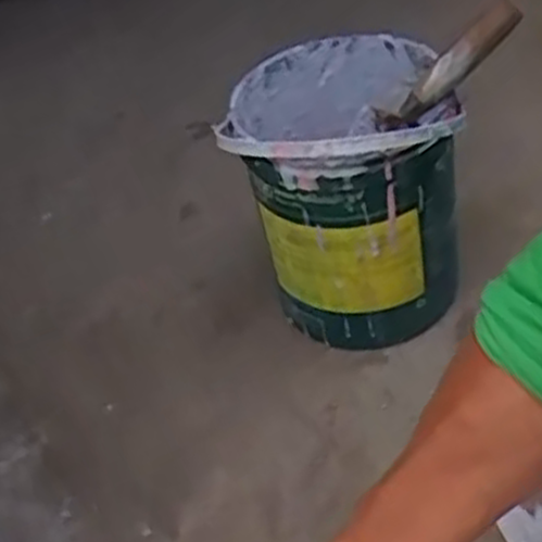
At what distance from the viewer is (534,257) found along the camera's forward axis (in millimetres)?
410

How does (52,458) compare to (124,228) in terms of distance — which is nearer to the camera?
(52,458)

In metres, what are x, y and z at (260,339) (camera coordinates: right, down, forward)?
(-0.010, 0.062, 0.788)

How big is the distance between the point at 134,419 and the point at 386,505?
0.339 metres

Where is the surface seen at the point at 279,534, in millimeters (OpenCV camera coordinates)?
(6, 194, 628)

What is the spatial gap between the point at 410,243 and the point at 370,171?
81 mm

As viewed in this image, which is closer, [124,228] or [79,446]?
[79,446]

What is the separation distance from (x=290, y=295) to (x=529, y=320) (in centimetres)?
37.1

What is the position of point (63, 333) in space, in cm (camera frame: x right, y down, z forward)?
(-19.2, 5.9, 82.4)

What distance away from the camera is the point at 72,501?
2.220 ft

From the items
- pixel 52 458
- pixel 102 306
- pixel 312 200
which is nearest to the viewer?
pixel 312 200

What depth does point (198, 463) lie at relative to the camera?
2.291 ft

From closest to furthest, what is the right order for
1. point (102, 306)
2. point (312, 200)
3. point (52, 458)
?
point (312, 200), point (52, 458), point (102, 306)

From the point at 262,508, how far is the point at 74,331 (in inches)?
10.91

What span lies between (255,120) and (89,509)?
0.345m

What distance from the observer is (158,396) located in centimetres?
75.6

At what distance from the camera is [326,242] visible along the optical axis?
2.206ft

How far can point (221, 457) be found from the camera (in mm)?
699

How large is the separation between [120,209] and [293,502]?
424mm

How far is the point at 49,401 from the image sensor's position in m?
0.765

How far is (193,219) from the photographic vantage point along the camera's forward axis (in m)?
0.916

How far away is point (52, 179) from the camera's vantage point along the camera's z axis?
3.954ft

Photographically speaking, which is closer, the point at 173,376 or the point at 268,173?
the point at 268,173
